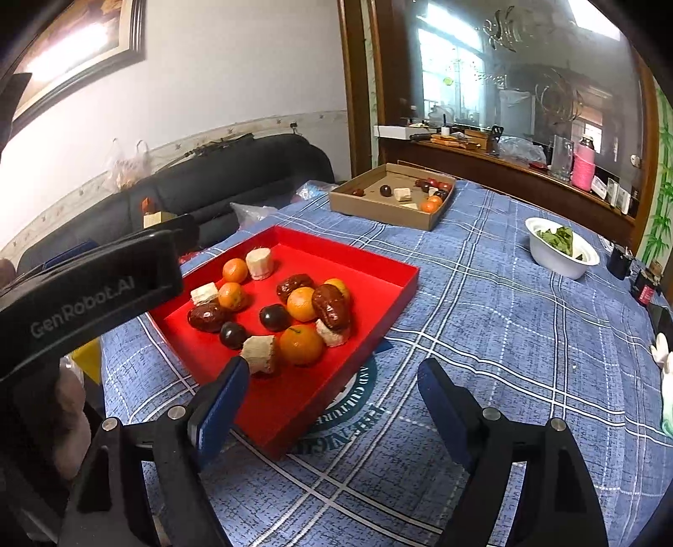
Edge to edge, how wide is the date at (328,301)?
approx. 2.8 cm
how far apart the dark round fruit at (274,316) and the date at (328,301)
approx. 6.0 cm
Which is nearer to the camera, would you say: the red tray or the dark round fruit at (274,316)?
the red tray
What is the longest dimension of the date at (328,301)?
approx. 4.6 cm
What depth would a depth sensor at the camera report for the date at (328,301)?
approx. 22.6 cm
